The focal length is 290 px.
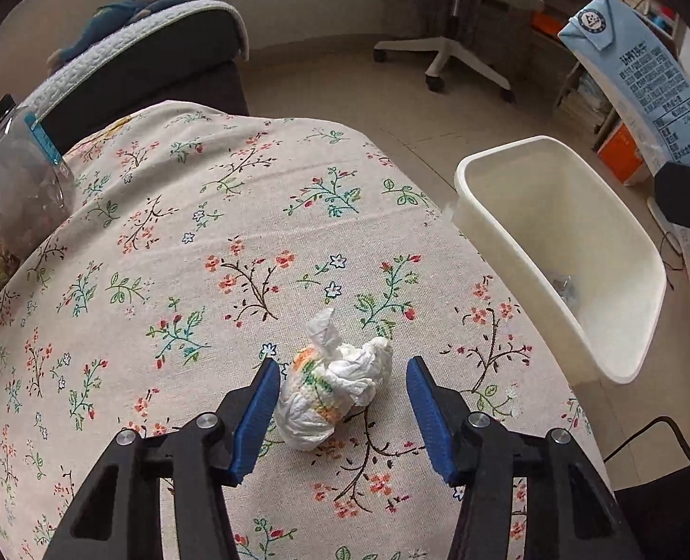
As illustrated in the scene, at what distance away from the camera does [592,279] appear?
0.28 meters

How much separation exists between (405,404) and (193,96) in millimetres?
564

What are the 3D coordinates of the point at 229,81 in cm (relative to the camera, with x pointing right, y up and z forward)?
(-21.0, 36.7, 41.3)

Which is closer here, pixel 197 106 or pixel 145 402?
pixel 145 402

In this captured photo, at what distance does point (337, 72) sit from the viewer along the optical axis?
84.3 cm

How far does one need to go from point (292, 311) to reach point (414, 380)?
7.1 centimetres

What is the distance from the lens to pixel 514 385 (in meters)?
0.13

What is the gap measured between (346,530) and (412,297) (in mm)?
121

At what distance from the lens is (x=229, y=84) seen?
1.373 ft

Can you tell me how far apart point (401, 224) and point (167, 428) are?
0.17m

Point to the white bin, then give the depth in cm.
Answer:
(520, 168), 25.3 cm

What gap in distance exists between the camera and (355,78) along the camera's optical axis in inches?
32.24

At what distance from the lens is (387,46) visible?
0.87 meters

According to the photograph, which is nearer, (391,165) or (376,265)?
(376,265)

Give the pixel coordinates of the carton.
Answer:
[651,103]

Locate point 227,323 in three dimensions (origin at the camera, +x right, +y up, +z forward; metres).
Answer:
(-0.061, -0.022, 0.142)

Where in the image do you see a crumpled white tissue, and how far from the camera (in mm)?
[333,385], 105 mm

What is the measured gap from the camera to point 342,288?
0.15 metres

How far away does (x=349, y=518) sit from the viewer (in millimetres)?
98

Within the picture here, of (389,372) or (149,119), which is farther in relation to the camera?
(149,119)

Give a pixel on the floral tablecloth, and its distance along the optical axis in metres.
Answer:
[206, 245], 0.164 metres
